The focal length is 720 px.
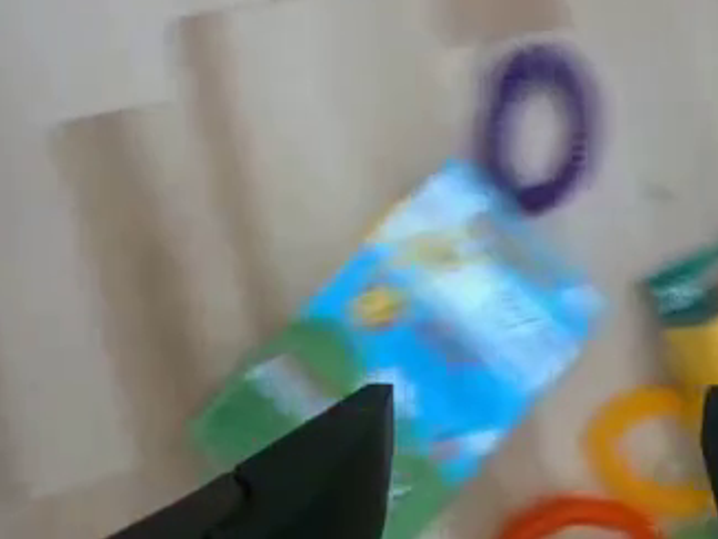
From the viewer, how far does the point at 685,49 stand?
0.258 m

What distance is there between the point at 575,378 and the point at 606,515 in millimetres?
48

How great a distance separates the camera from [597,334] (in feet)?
0.810

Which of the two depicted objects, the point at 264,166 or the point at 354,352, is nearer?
the point at 354,352

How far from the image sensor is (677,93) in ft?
0.841

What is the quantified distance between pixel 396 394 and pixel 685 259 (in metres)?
0.123

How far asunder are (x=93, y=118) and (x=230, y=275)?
0.212 feet

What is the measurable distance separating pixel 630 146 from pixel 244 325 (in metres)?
0.151

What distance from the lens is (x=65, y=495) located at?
0.764ft

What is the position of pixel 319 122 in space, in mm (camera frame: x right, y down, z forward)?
(-12, -49, 248)

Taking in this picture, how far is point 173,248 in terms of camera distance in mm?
241

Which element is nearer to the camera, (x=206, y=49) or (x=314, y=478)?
(x=314, y=478)

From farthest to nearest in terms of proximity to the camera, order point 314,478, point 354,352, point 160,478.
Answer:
point 160,478 > point 354,352 > point 314,478

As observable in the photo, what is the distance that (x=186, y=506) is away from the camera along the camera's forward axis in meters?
0.069

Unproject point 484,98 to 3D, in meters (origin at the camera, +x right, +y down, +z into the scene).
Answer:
(0.045, -0.061, 0.252)

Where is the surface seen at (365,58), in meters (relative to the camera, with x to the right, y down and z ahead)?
(0.003, -0.072, 0.251)

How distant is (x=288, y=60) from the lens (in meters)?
0.249

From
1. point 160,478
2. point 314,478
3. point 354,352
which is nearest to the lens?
point 314,478

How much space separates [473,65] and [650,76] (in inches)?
2.68

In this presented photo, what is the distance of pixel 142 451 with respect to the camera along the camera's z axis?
0.235 meters

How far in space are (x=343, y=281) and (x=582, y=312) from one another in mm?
75

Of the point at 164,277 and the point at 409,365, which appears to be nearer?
the point at 409,365

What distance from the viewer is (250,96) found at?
0.247 metres
